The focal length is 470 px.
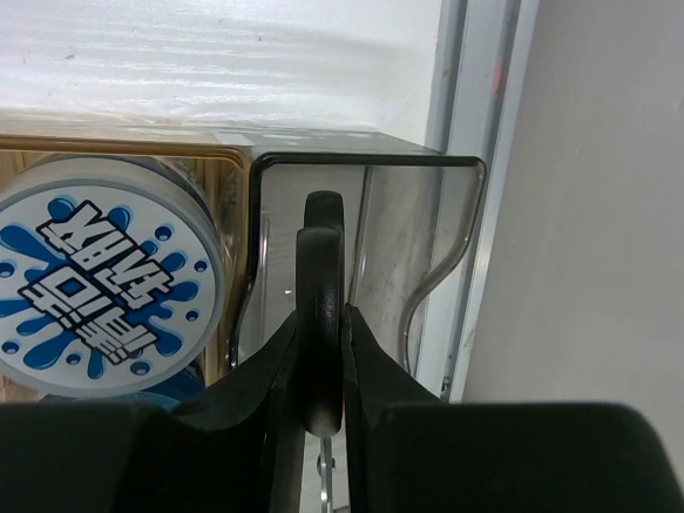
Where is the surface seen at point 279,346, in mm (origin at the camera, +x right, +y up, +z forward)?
(-14, -21, 107)

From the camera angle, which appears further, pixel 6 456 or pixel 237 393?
pixel 237 393

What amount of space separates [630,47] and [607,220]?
3.04 inches

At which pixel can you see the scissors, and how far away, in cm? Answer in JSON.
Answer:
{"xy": [320, 237], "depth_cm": 10.8}

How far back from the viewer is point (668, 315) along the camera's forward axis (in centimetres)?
20.0

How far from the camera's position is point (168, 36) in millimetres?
163

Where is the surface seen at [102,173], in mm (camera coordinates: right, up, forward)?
(-56, 19, 108)

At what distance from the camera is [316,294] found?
107 millimetres

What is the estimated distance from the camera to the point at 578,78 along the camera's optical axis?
0.739 feet

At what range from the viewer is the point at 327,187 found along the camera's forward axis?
0.669ft

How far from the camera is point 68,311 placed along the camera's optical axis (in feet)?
0.381

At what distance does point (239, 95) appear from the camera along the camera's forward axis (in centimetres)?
18.0

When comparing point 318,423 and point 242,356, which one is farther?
point 242,356

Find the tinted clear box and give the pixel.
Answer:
[371, 161]

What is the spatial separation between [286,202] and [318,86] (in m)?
0.049

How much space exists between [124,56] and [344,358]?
13.4cm

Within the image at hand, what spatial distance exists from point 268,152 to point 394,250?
0.110m

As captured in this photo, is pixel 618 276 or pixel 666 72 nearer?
pixel 666 72

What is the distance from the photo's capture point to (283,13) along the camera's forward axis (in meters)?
0.173
